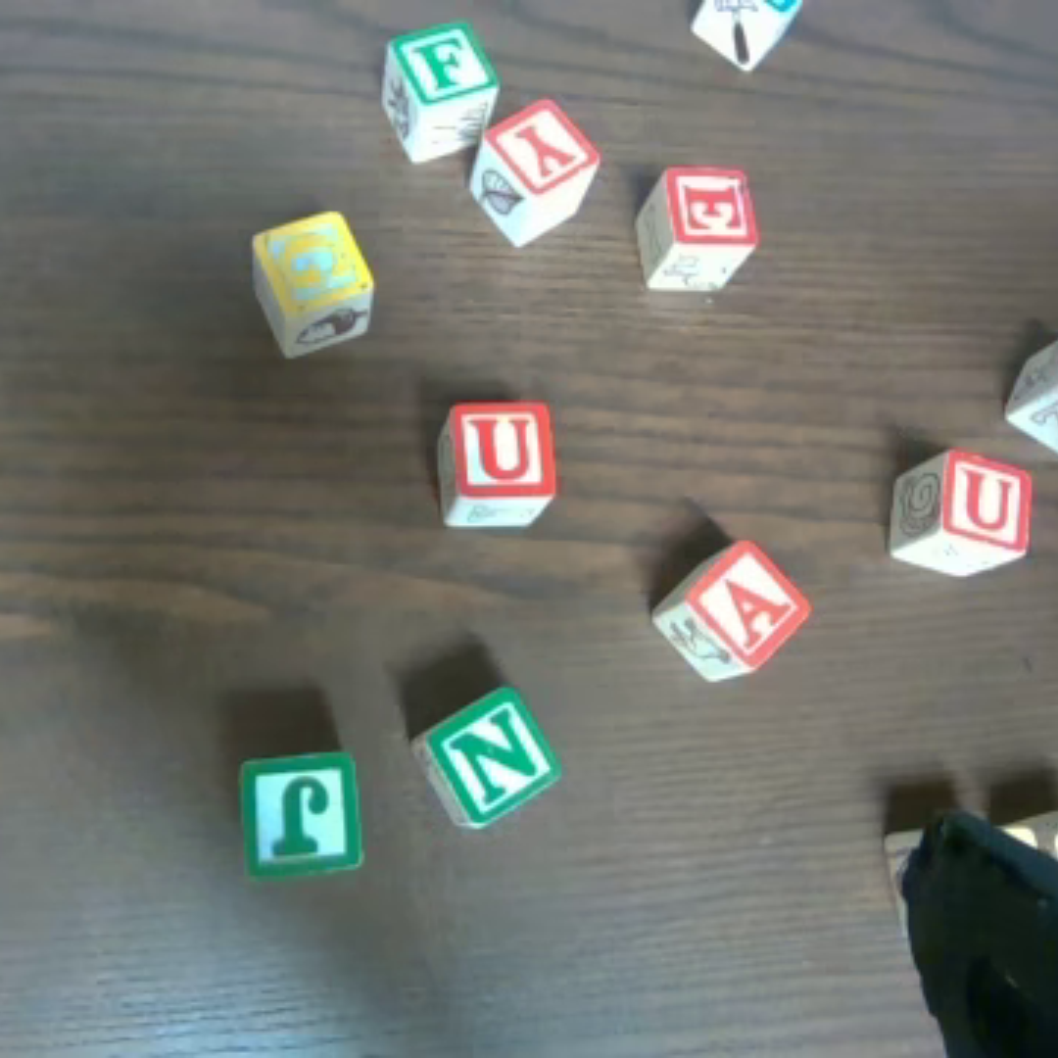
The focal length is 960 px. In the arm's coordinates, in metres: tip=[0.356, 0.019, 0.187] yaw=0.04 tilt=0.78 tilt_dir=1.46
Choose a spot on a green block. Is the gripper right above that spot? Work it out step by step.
Green block: at (298, 789)
Going straight down, the gripper lands at: (334, 851)
Error right in the picture ≈ -0.010 m
Error up in the picture ≈ 0.015 m
Picture right, in the arm's axes = (cos(yaw), sin(yaw)) = (cos(0.04), sin(0.04)) = (0.999, 0.040)
Picture up, in the arm's axes = (-sin(yaw), cos(yaw)) = (-0.040, 0.999)
Move = error right × picture right + error up × picture up = -0.010 × (0.999, 0.040) + 0.015 × (-0.040, 0.999) = (-0.011, 0.015) m
New position = tip + move = (0.356, 0.019) + (-0.011, 0.015) = (0.345, 0.034) m
Distance to move = √((-0.011)² + 0.015²) = 0.019 m
Lined up (within 0.02 m)? 0.019 < 0.02, so yes
